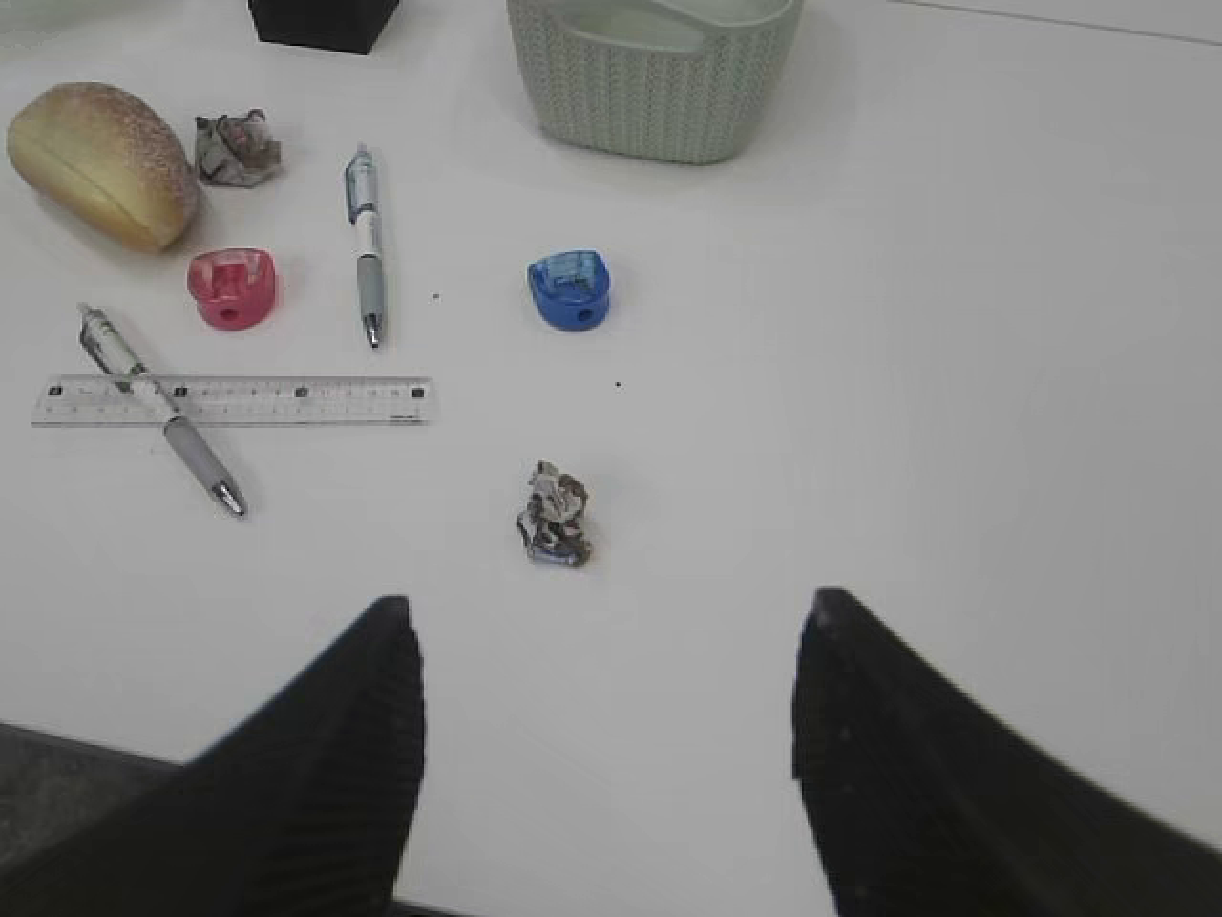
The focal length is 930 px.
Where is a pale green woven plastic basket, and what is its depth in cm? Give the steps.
Pixel: (669, 81)
Opposite edges: (524, 82), (776, 82)
Size in the image = 776 − 524 = 252 px
Real size ≈ 13.4 cm
Depth = focal length × real size / size in the image = 930 × 13.4 / 252 = 49.5 cm
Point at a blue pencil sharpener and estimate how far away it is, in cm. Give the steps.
Pixel: (569, 285)
Opposite edges: (561, 254), (585, 329)
Size in the image = √((585 − 561)² + (329 − 254)²) = 79 px
Real size ≈ 3.9 cm
Depth = focal length × real size / size in the image = 930 × 3.9 / 79 = 45.9 cm
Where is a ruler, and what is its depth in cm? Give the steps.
Pixel: (69, 400)
Opposite edges: (37, 401), (434, 401)
Size in the image = 434 − 37 = 397 px
Real size ≈ 17.2 cm
Depth = focal length × real size / size in the image = 930 × 17.2 / 397 = 40.3 cm
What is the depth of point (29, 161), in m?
0.439
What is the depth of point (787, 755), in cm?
33.4
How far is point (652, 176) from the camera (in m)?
0.522
